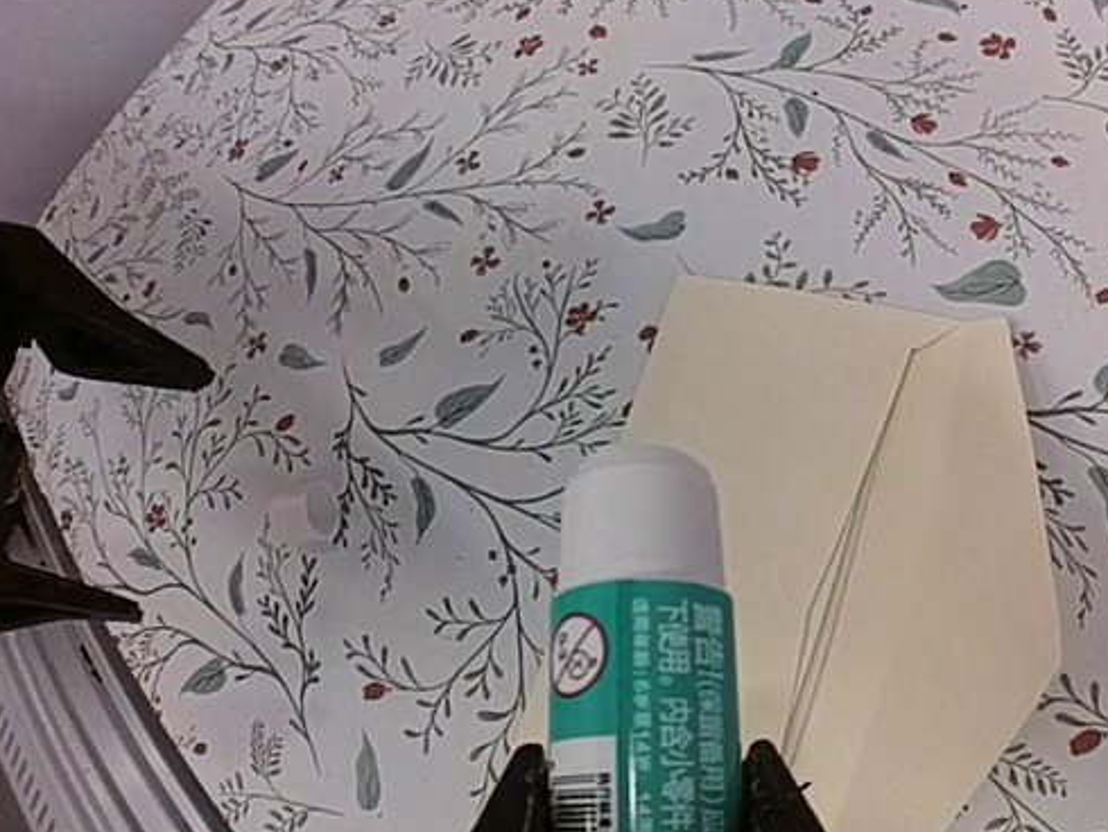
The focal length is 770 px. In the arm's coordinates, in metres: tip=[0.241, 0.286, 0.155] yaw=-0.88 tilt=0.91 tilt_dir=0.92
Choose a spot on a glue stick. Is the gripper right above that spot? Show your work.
Glue stick: pixel (645, 785)
Spot straight below the gripper: (784, 736)
Error right in the image ≈ 0.006 m (measured in the arm's xy plane; from this camera angle, the point appears left of the landing spot)
Error up in the image ≈ 0.001 m
Image right, in the arm's axes = (cos(yaw), sin(yaw)) = (cos(-0.88), sin(-0.88)) = (0.637, -0.771)
Image up, in the arm's axes = (-sin(yaw), cos(yaw)) = (0.771, 0.637)
Move = error right × image right + error up × image up = 0.006 × (0.637, -0.771) + 0.001 × (0.771, 0.637) = (0.005, -0.004) m
Target = tip + move = (0.241, 0.286) + (0.005, -0.004) = (0.246, 0.282) m
Length of the move = √(0.005² + (-0.004)²) = 0.006 m
Lined up (within 0.02 m)? 0.006 < 0.02, so yes
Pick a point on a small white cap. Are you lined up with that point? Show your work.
Small white cap: pixel (641, 507)
Spot straight below the gripper: (784, 736)
Error right in the image ≈ 0.005 m (measured in the arm's xy plane; from this camera angle, the point appears left of the landing spot)
Error up in the image ≈ 0.034 m
Image right, in the arm's axes = (cos(yaw), sin(yaw)) = (cos(-0.88), sin(-0.88)) = (0.637, -0.771)
Image up, in the arm's axes = (-sin(yaw), cos(yaw)) = (0.771, 0.637)
Move = error right × image right + error up × image up = 0.005 × (0.637, -0.771) + 0.034 × (0.771, 0.637) = (0.029, 0.018) m
Target = tip + move = (0.241, 0.286) + (0.029, 0.018) = (0.270, 0.304) m
Length of the move = √(0.029² + 0.018²) = 0.034 m
Lined up (within 0.02 m)? 0.034 ≥ 0.02, so no
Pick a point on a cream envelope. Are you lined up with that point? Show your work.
Cream envelope: pixel (862, 435)
Spot straight below the gripper: (784, 736)
Error right in the image ≈ 0.034 m
Error up in the image ≈ 0.096 m
Image right, in the arm's axes = (cos(yaw), sin(yaw)) = (cos(-0.88), sin(-0.88)) = (0.637, -0.771)
Image up, in the arm's axes = (-sin(yaw), cos(yaw)) = (0.771, 0.637)
Move = error right × image right + error up × image up = 0.034 × (0.637, -0.771) + 0.096 × (0.771, 0.637) = (0.096, 0.035) m
Target = tip + move = (0.241, 0.286) + (0.096, 0.035) = (0.337, 0.321) m
Length of the move = √(0.096² + 0.035²) = 0.102 m
Lined up (within 0.02 m)? 0.102 ≥ 0.02, so no
